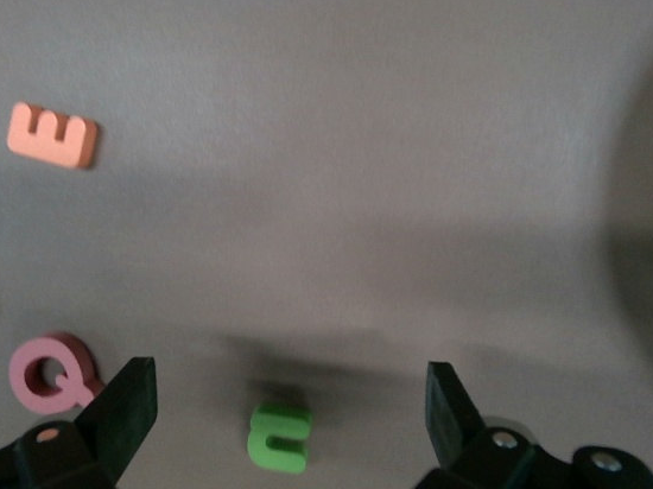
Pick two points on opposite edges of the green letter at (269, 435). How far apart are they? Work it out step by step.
Actual span ~ 2.4 cm
Opposite edges: (249, 433), (306, 441)
Span in pixels = sqrt((306 - 249)**2 + (441 - 433)**2) = 58 px
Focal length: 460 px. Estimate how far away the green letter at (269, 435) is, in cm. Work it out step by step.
Depth = focal length * actual span / span in pixels = 460 * 2.4 / 58 = 19.0 cm
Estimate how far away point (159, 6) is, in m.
0.180
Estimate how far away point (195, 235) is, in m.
0.186
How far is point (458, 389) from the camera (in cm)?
12.8
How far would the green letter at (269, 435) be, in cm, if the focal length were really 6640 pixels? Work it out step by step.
Depth = focal length * actual span / span in pixels = 6640 * 2.4 / 58 = 274.8 cm
